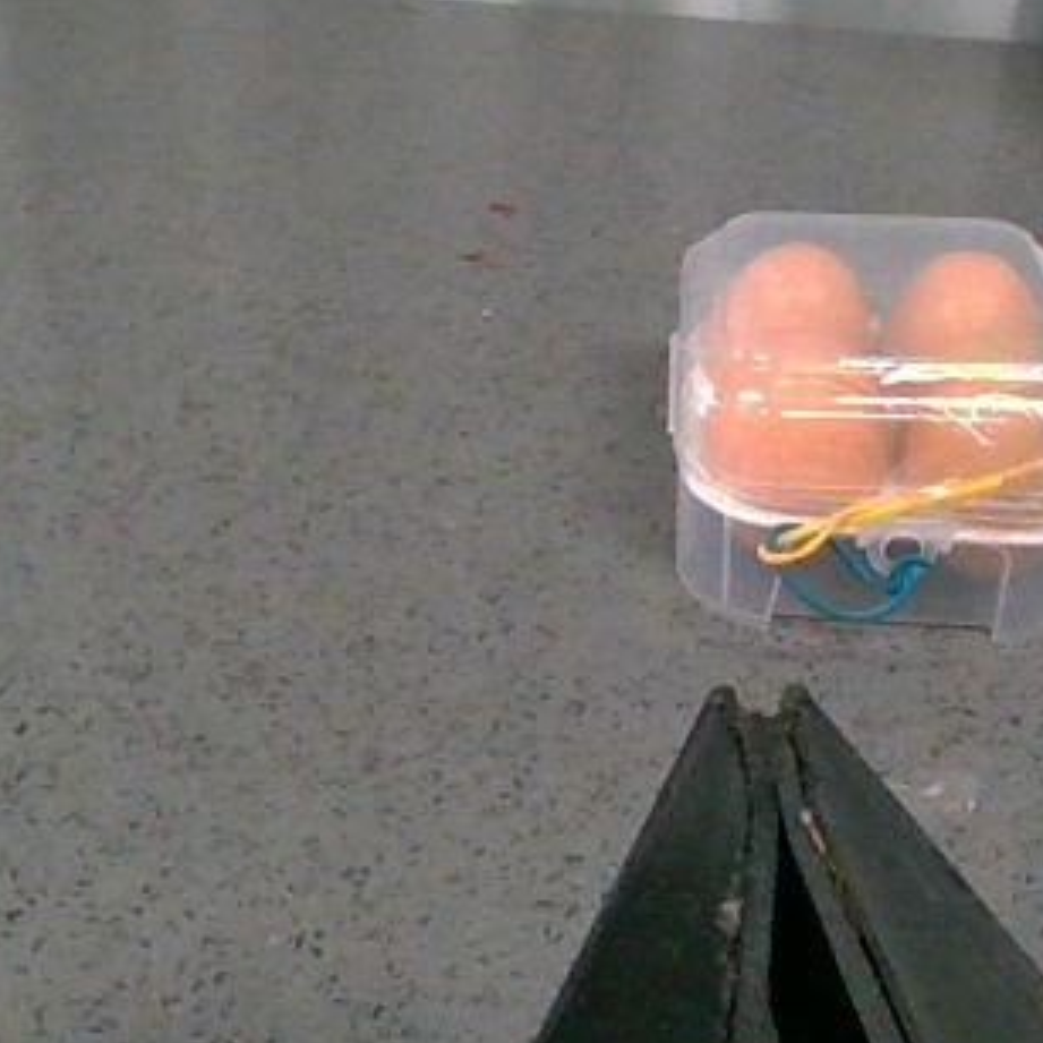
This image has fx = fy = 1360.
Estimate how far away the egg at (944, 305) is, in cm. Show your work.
Actual span ≈ 3.4 cm
Endpoints: (895, 305), (1034, 305)
Span in pixels = 1034 - 895 = 139 px
Distance = focal length × actual span / span in pixels = 1360 × 3.4 / 139 = 33.3 cm
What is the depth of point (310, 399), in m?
0.40
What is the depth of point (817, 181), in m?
0.56
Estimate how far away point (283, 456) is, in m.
0.37
